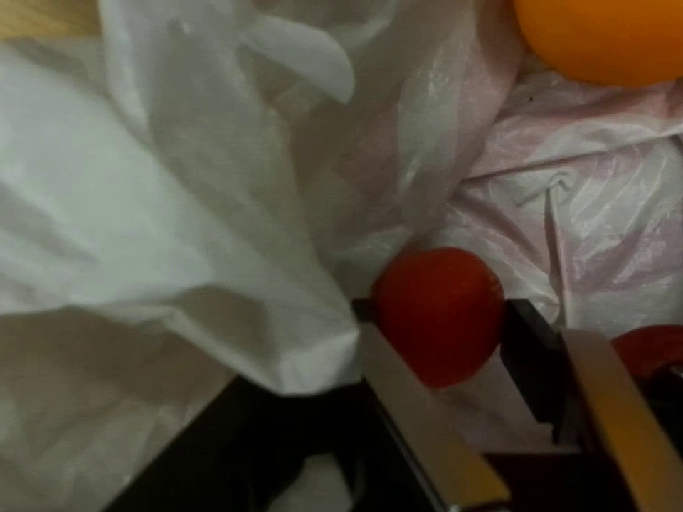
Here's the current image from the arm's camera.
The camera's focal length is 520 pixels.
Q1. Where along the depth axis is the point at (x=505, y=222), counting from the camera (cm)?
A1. 19.1 cm

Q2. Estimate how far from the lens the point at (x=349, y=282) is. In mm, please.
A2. 187 mm

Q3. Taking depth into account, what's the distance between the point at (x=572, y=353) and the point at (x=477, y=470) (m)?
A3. 0.065 m

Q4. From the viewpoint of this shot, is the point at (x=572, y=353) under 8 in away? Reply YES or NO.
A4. YES

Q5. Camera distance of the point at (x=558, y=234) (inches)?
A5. 7.4 in

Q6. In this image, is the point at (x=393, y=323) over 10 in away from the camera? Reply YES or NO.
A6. NO

